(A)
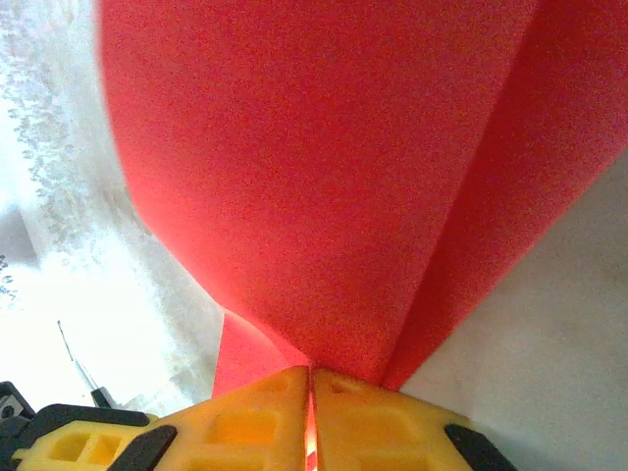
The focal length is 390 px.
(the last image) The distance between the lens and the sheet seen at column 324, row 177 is 7cm.
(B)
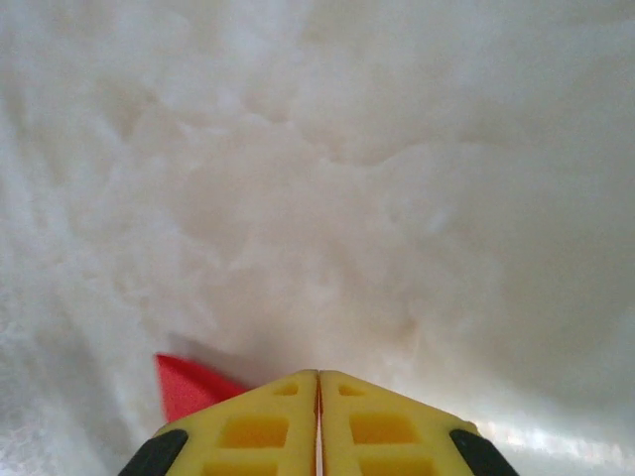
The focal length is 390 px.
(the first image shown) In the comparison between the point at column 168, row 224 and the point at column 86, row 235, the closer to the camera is the point at column 168, row 224.
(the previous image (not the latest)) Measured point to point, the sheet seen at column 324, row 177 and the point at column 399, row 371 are 4cm apart.
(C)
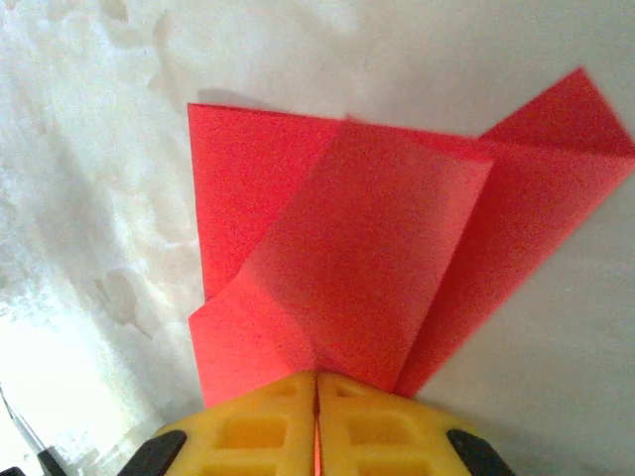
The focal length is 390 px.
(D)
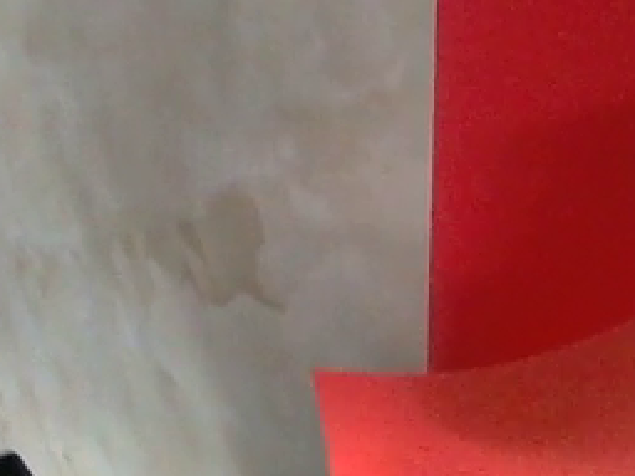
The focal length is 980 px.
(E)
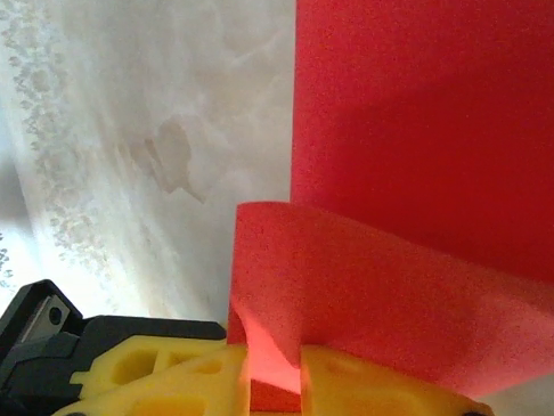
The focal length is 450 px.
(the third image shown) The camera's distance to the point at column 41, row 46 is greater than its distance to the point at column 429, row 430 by 7cm.
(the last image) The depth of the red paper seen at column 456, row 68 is 6cm.
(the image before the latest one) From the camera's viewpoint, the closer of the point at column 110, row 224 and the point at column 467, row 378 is the point at column 467, row 378.
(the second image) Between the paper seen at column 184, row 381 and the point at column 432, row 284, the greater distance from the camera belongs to the paper seen at column 184, row 381.
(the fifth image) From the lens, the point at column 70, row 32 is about 22cm away.
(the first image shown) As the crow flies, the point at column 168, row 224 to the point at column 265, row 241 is 6cm.
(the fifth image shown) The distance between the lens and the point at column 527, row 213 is 6cm.
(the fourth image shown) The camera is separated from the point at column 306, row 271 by 19cm.
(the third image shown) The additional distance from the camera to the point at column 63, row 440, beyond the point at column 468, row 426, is 30cm.
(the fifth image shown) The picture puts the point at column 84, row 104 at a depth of 23cm.
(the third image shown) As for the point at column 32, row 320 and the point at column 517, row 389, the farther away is the point at column 32, row 320.
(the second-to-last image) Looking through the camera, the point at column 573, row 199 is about 13cm away.
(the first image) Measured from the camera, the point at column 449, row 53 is 5cm away.
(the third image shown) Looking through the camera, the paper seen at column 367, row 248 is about 7cm away.
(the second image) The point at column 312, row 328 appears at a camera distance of 13cm.
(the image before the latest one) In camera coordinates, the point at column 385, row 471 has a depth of 14cm.
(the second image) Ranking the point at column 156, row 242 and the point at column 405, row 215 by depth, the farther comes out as the point at column 156, row 242.
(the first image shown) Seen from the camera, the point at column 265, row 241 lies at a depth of 9cm.
